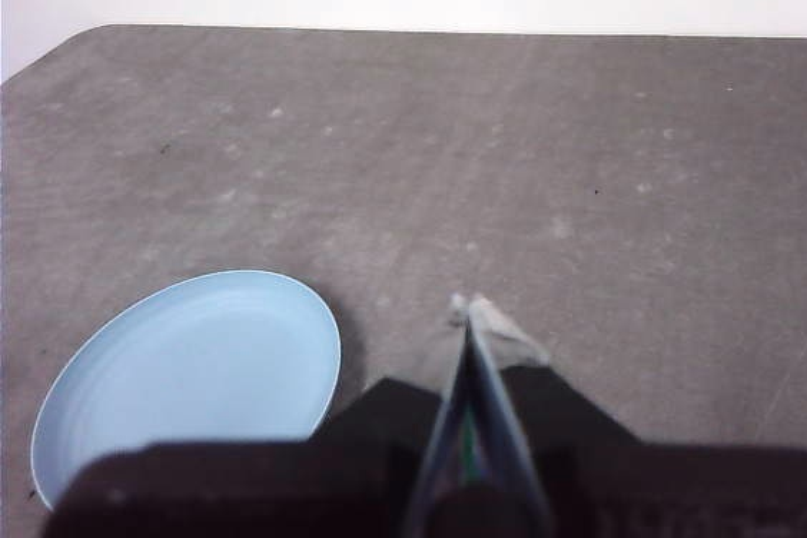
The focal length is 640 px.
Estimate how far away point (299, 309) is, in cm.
47.7
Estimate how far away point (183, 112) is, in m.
0.758
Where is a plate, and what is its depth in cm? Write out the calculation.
Position in the image: (193, 374)
Edges: (37, 416), (338, 333)
Size in pixels = √((338 − 37)² + (416 − 333)²) = 312 px
Real size ≈ 20.4 cm
Distance from the camera = focal length × real size ÷ size in pixels = 640 × 20.4 ÷ 312 = 41.8 cm
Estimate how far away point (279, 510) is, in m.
0.053
